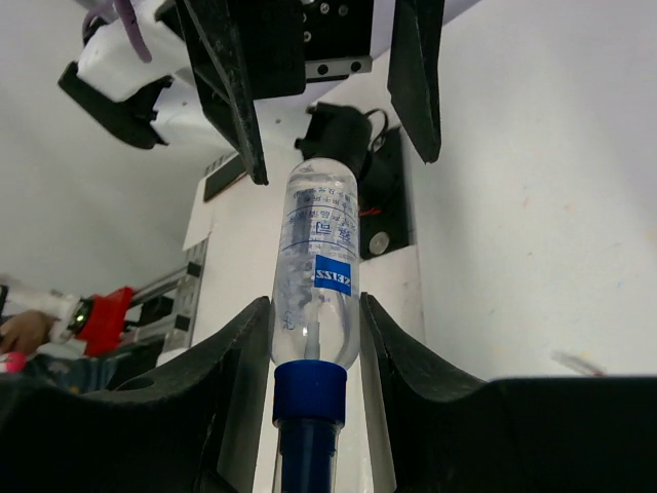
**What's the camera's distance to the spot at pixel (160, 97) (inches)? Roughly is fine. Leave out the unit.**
19

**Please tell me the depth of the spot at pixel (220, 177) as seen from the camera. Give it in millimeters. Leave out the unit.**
961

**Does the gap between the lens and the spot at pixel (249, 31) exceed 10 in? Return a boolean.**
False

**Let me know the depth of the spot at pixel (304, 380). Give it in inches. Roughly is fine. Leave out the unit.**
5

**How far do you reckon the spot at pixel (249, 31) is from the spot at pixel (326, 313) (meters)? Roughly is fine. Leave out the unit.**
0.16

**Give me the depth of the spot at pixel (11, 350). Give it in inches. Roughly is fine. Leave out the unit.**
34

